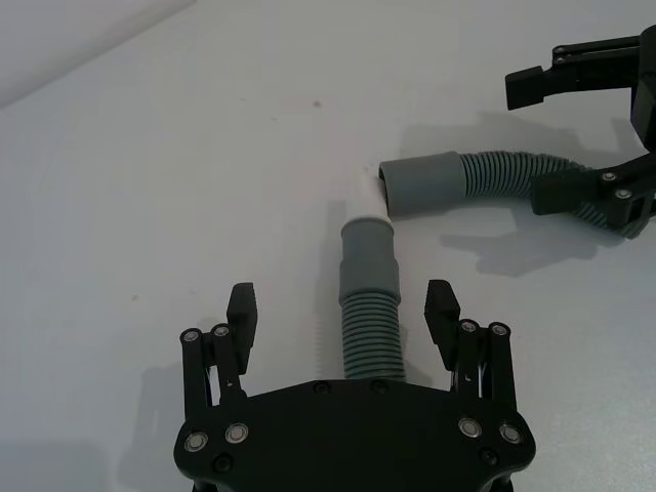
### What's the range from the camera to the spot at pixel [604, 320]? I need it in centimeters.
18.2 cm.

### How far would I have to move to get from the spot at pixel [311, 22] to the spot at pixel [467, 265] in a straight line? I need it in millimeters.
211 mm.

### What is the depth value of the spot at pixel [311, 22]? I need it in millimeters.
288 mm.

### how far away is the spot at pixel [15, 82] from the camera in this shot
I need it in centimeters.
25.1 cm.

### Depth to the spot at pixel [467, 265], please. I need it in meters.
0.193 m.

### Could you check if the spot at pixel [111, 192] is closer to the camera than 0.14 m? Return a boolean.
False

